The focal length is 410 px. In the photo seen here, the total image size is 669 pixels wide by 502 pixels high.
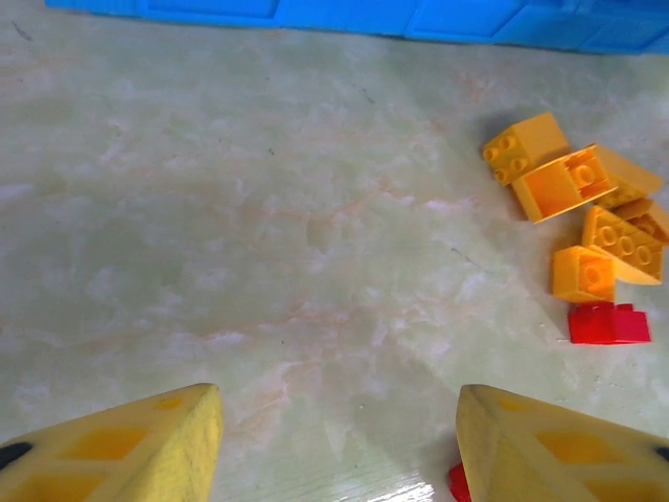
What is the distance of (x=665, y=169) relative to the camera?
349mm

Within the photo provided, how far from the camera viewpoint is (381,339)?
229 millimetres

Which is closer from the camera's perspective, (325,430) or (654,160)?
(325,430)

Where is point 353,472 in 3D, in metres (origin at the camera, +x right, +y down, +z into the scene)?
(0.010, 0.112, 0.207)

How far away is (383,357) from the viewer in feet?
0.745

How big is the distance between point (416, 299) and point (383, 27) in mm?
166

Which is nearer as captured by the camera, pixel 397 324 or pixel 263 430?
pixel 263 430

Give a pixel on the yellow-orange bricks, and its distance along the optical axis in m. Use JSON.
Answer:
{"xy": [575, 184], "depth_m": 0.257}

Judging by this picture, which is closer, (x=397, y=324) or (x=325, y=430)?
(x=325, y=430)

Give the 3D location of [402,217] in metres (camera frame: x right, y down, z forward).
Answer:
(0.042, -0.021, 0.253)

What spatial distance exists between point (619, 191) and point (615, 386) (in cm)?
13.4

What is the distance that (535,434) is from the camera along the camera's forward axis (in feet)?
0.225

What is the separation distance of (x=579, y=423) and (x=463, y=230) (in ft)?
0.668

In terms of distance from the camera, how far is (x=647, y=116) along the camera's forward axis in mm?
359

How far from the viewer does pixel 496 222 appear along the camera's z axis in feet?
0.904

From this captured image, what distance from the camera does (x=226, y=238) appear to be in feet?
0.708

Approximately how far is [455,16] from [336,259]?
169 mm

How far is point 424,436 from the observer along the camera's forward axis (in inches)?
8.79
